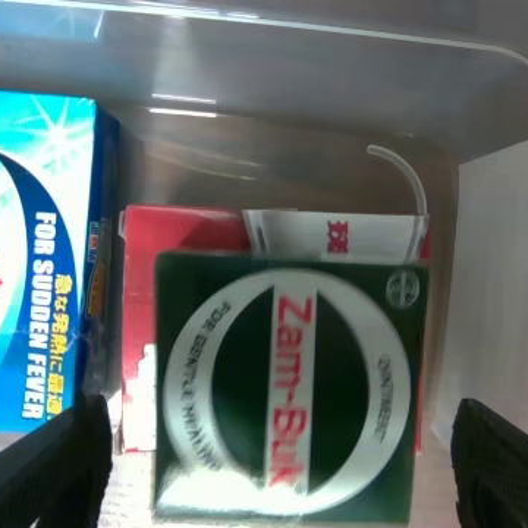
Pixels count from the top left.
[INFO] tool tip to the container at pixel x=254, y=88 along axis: 96 millimeters.
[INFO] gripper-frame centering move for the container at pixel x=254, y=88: 10 millimeters left, 58 millimeters up.
